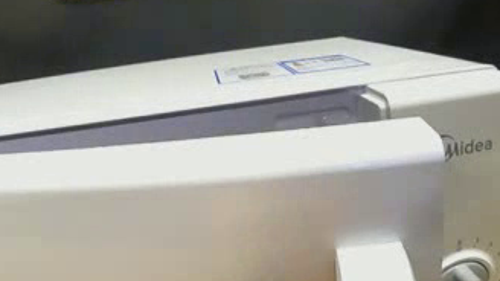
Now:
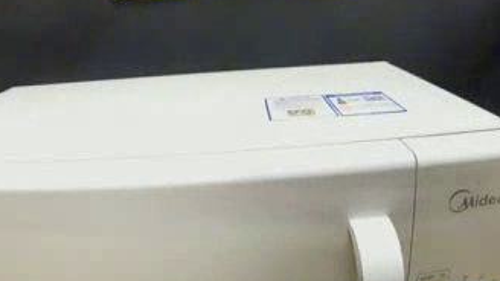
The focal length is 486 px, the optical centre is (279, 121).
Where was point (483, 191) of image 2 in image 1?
[468, 136]
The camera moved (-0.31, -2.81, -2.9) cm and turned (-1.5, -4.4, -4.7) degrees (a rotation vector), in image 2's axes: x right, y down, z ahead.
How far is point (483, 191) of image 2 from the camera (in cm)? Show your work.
Match in image 1: (468, 136)
Lens distortion: too large to triangulate
Depth by eye ~ 22.0 cm
